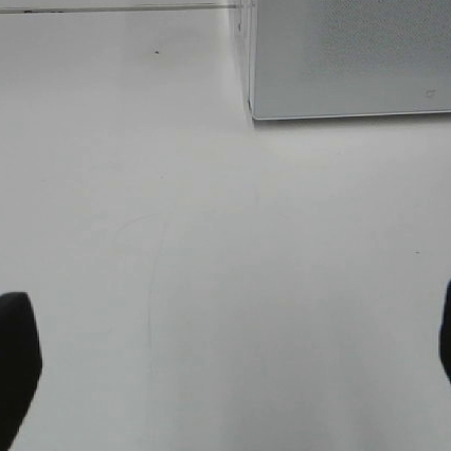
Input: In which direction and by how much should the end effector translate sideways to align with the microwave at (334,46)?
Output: Close to 9.0 centimeters to the right.
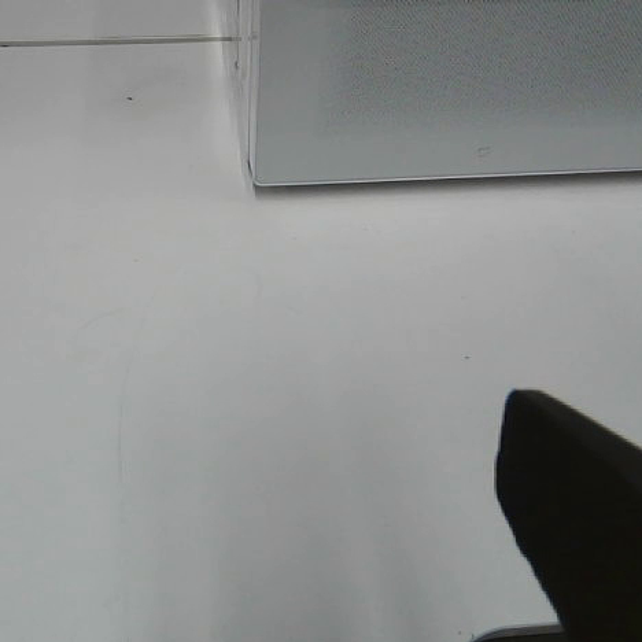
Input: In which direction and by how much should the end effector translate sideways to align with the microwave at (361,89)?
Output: Close to 9.1 centimeters to the right.
